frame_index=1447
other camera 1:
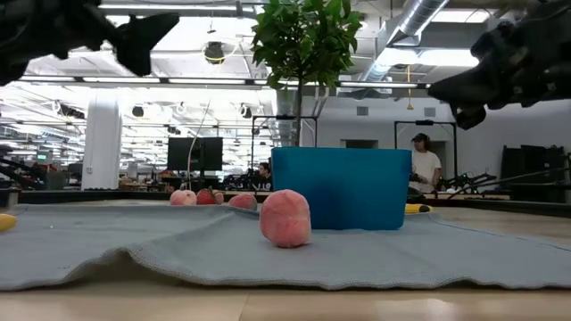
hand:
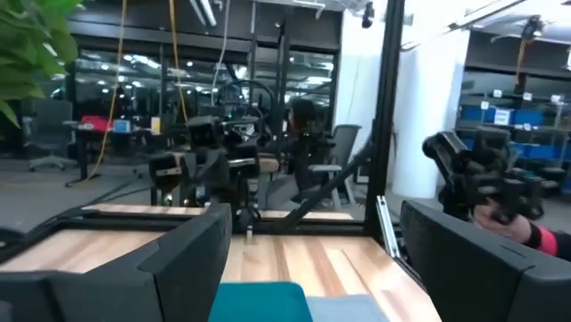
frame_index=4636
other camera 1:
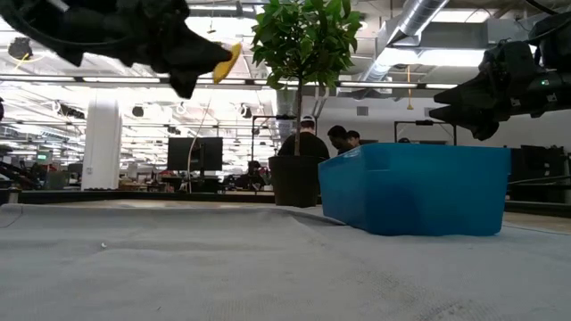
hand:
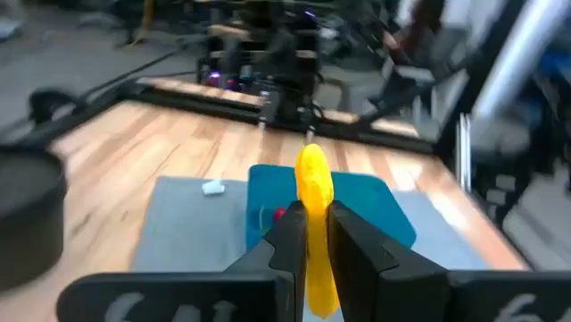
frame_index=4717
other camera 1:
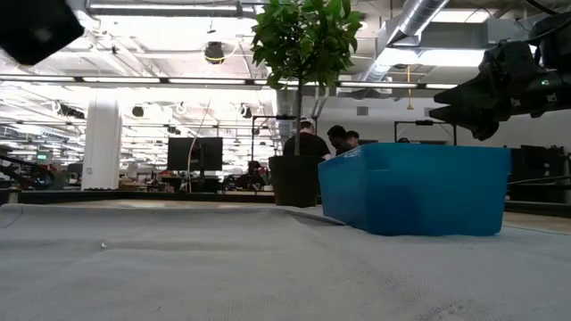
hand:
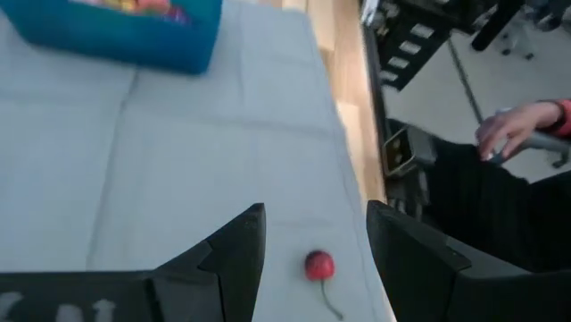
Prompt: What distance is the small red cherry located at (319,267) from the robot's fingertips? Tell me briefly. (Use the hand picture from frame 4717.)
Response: Around 14.5cm, I'd say.

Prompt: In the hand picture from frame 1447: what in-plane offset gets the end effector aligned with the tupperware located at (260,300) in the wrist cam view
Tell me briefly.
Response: 4.7cm left and 23.3cm down should do it.

